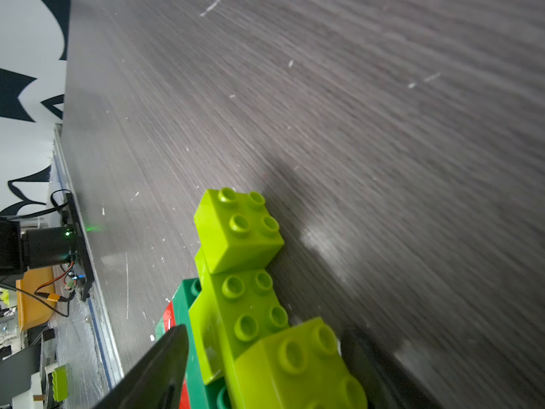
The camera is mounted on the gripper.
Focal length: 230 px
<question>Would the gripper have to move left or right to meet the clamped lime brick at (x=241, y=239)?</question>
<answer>left</answer>
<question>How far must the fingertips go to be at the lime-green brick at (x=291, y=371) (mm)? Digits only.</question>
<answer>31</answer>
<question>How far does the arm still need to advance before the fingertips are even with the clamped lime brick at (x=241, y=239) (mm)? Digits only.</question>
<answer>17</answer>
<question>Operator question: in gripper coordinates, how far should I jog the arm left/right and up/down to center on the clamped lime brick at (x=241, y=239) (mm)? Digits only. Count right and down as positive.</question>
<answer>-12, -34</answer>
